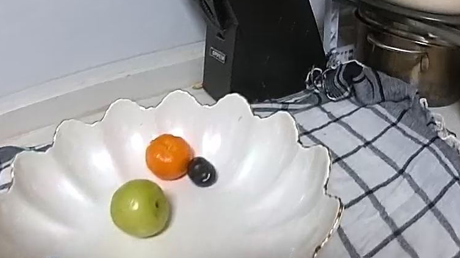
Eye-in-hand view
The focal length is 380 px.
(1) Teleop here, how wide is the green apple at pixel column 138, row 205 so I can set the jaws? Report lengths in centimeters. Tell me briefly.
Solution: I'd estimate 5.0 centimeters.
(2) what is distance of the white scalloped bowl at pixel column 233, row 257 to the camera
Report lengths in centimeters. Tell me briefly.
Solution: I'd estimate 29.7 centimeters.
